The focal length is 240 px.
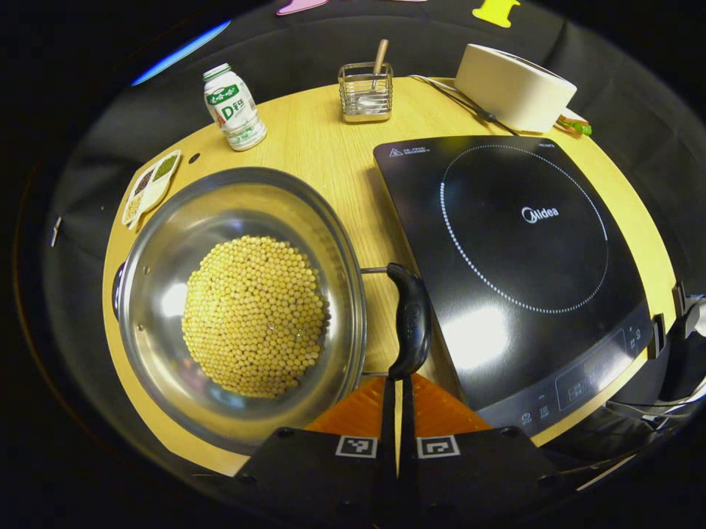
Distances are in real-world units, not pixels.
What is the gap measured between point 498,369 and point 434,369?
0.058 m

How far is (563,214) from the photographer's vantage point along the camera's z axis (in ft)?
0.515

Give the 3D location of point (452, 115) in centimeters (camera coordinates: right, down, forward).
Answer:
(15.3, -29.1, 29.7)

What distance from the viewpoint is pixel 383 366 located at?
0.622ft

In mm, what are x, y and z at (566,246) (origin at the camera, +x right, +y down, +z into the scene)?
(191, -21, 148)

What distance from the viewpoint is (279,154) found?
0.308m

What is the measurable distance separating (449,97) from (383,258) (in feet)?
1.345

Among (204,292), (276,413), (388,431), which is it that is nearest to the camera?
(388,431)

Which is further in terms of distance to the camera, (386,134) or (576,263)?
(386,134)

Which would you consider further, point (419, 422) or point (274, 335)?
point (274, 335)

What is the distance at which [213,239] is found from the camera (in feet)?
0.807

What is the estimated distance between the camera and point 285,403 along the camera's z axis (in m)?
0.179

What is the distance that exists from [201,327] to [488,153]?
0.380m

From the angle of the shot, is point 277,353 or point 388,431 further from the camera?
point 277,353

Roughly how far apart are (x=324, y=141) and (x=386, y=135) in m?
0.090

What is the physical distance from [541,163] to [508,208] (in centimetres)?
10.6

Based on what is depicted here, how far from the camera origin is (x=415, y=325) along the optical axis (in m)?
0.112

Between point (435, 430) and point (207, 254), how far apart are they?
0.289m

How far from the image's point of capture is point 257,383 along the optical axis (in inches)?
7.59

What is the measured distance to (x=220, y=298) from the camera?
0.228 meters

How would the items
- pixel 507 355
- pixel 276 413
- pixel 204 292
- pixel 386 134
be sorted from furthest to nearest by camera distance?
pixel 386 134
pixel 204 292
pixel 276 413
pixel 507 355

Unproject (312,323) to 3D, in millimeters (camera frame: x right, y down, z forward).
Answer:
(-38, 61, 207)

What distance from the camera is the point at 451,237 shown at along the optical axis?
0.169 metres
